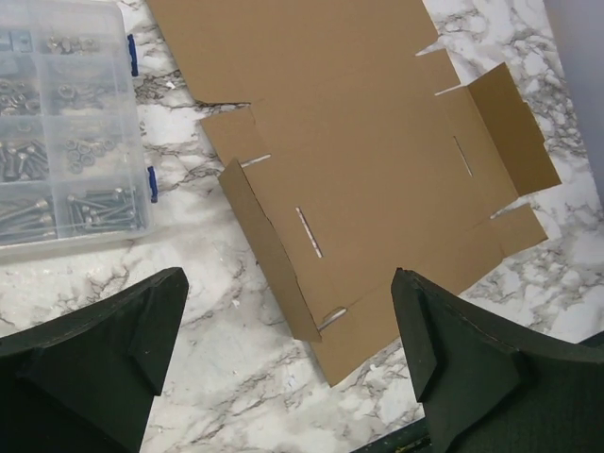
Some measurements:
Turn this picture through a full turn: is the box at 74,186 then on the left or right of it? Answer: Left
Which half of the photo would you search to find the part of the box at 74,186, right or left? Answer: Left
